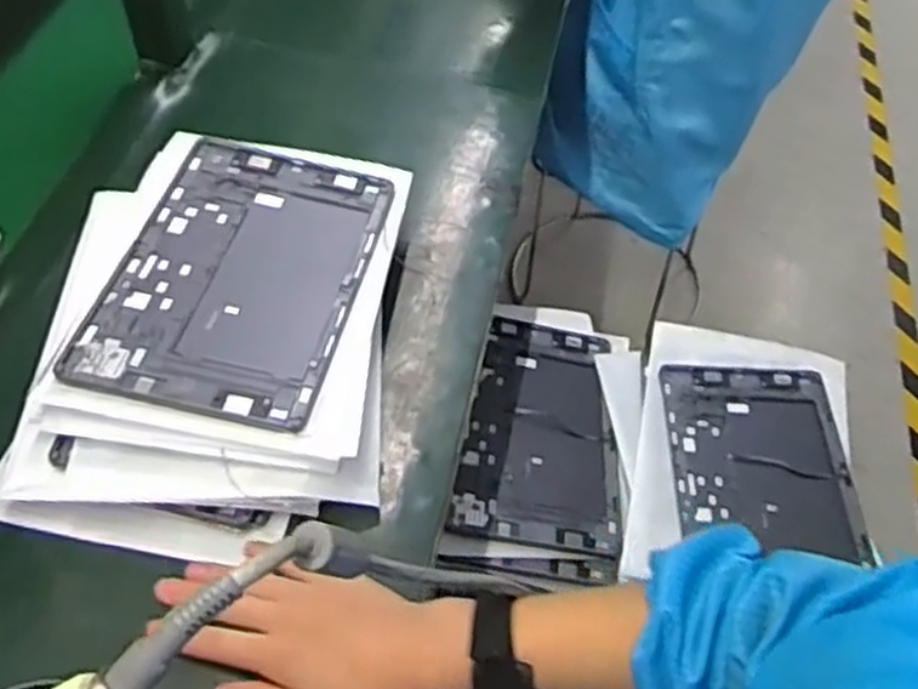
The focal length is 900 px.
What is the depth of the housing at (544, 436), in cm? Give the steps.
Edge pixels: (533, 322), (533, 546)
True size ≈ 21.7 cm
Size in the image = 546 - 322 = 224 px
Distance = focal length * true size / size in the image = 900 * 21.7 / 224 = 87.2 cm
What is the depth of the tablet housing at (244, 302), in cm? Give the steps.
Edge pixels: (274, 153), (175, 407)
True size ≈ 20.3 cm
Size in the image = sqrt((274 - 175)^2 + (407 - 153)^2) = 273 px
Distance = focal length * true size / size in the image = 900 * 20.3 / 273 = 66.9 cm
